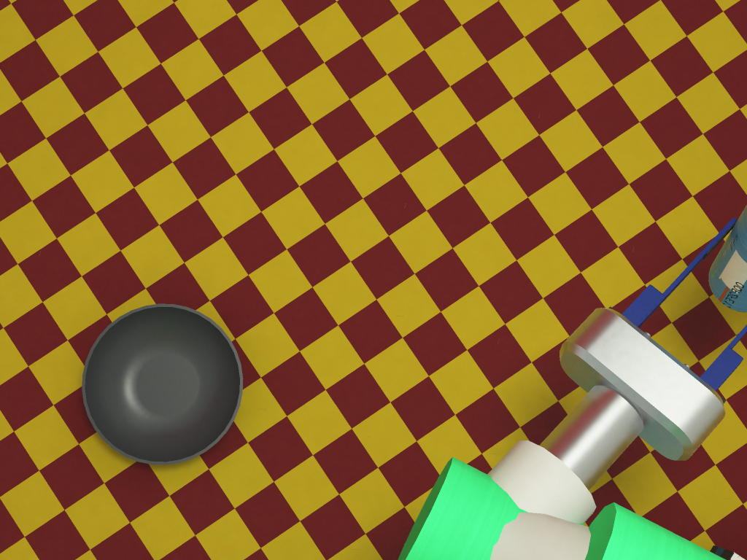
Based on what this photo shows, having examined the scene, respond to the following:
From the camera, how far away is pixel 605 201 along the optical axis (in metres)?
1.326

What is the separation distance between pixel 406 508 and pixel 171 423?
0.248 metres

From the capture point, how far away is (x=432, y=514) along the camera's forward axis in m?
0.821

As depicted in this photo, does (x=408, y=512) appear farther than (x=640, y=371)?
Yes

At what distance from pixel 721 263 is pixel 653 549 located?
0.995 feet

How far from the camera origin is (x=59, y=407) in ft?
4.259

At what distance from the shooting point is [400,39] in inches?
52.89

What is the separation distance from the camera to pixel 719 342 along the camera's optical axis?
1.310 m

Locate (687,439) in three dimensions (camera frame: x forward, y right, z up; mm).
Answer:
(873, 210, -106)

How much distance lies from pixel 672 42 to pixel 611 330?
0.545 metres

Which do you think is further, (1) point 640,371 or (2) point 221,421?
(2) point 221,421

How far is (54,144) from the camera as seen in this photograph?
4.358 feet

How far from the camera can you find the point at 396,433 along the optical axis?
1.298m

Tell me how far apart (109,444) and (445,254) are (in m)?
0.380

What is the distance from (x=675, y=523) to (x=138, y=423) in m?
0.539

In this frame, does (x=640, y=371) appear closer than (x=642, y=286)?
Yes

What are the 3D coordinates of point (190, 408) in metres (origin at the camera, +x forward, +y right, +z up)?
(1.295, -0.181, -0.128)

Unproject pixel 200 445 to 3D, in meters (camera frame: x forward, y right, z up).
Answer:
(1.267, -0.167, -0.161)

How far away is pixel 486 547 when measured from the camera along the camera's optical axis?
81.9 centimetres

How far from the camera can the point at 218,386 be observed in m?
1.293

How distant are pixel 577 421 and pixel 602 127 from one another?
52.8 cm
